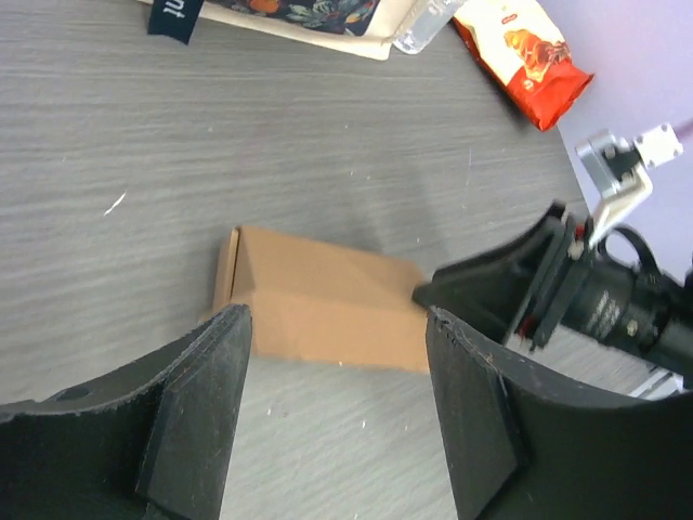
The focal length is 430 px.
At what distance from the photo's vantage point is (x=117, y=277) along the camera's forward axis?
0.330m

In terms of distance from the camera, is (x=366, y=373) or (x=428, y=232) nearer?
(x=366, y=373)

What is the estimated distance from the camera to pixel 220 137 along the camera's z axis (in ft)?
1.315

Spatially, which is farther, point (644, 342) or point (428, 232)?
point (428, 232)

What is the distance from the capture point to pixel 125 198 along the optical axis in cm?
34.7

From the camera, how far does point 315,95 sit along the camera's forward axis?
468 millimetres

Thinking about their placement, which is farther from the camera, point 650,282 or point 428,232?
point 428,232

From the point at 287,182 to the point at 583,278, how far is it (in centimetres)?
27.7

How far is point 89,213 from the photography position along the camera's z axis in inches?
13.03

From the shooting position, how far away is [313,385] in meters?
0.387

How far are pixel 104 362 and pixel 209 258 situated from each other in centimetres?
11.3

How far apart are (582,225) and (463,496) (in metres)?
0.231

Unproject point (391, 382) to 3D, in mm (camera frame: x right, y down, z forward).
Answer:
(44, 121, 427)

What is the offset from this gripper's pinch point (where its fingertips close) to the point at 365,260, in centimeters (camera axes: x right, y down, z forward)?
(1.9, -2.0, 22.1)

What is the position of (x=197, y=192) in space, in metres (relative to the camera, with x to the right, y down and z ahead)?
(-0.133, -0.062, 0.378)

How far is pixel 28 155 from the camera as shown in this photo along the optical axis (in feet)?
1.049

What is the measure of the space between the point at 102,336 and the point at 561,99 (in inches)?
26.40

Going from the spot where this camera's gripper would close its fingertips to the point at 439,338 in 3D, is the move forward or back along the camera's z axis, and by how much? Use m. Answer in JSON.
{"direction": "back", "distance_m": 0.020}

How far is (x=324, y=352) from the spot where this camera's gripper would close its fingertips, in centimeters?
11.3

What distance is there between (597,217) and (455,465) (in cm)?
22.0

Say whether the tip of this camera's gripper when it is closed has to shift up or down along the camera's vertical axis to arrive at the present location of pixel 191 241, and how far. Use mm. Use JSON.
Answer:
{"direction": "up", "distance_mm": 37}

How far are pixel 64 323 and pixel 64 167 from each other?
0.122m

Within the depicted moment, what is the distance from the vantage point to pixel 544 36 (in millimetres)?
666

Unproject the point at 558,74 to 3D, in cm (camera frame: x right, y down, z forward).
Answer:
(32.2, -28.8, 64.4)

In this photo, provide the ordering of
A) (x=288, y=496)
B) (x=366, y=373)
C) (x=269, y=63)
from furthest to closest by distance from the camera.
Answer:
(x=269, y=63)
(x=366, y=373)
(x=288, y=496)

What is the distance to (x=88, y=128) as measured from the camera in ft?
1.133

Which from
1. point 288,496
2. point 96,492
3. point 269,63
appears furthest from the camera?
point 269,63
